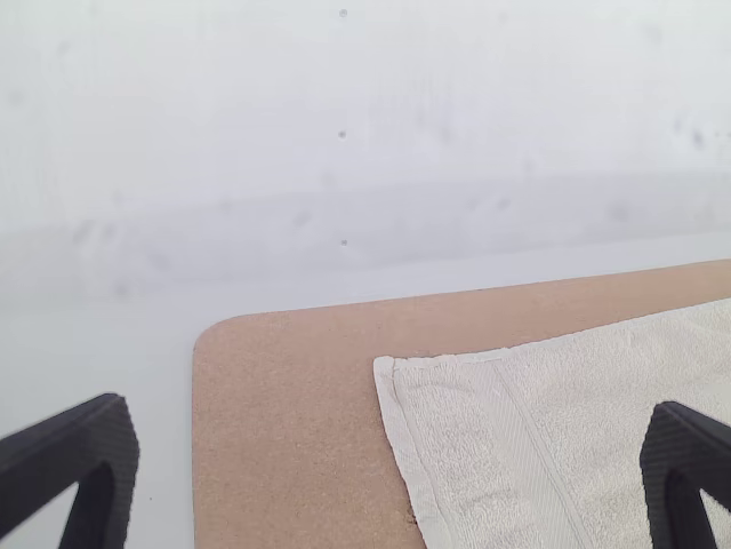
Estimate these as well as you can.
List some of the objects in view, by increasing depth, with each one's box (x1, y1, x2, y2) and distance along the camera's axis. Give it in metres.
brown board: [193, 261, 731, 549], 0.358 m
white towel: [375, 300, 731, 549], 0.363 m

